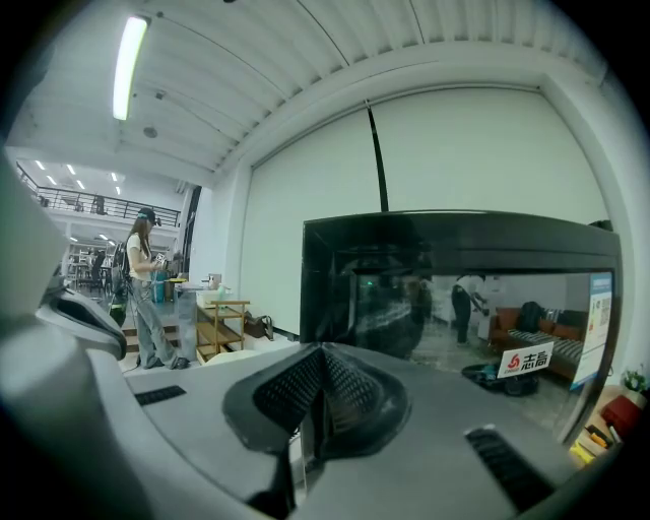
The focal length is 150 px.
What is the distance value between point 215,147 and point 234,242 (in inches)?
58.38

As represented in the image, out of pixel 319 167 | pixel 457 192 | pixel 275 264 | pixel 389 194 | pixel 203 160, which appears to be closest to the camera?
pixel 457 192

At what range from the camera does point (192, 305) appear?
132.8 cm

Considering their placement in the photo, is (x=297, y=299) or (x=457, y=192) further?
(x=297, y=299)

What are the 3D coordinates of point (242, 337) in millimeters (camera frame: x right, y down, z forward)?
(-745, 663, 1219)

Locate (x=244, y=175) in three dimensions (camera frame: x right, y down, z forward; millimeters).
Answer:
(-1070, -1195, 1744)

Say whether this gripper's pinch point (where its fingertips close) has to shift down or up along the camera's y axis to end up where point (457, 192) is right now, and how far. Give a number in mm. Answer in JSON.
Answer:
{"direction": "up", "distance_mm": 467}

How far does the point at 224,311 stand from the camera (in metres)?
1.240

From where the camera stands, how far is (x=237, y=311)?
1.328 meters

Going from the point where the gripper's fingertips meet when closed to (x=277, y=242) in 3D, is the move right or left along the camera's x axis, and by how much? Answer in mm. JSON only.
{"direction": "left", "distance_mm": 436}

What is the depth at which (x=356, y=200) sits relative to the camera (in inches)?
39.68

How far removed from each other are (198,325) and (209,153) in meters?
2.392

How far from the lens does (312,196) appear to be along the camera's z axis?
121.8cm

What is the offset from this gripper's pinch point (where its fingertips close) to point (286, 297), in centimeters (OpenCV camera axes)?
(-32.5, 23.5, 121.5)

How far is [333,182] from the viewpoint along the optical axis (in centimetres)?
111.3

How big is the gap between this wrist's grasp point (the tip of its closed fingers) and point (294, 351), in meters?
0.019

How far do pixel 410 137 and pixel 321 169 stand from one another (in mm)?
740

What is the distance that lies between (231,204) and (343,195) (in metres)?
1.466

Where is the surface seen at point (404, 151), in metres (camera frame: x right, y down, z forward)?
(0.550, -0.774, 0.842)

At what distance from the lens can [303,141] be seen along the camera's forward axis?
1333mm

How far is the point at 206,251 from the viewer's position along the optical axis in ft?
6.846

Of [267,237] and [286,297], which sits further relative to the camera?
[267,237]

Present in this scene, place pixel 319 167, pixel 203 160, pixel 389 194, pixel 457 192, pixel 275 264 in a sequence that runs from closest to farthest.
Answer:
pixel 457 192 < pixel 389 194 < pixel 319 167 < pixel 275 264 < pixel 203 160

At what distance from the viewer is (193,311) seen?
1.330 meters

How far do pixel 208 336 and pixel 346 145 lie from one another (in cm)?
208.4

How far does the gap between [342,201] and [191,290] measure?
1754 millimetres

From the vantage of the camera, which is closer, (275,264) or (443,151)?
(443,151)
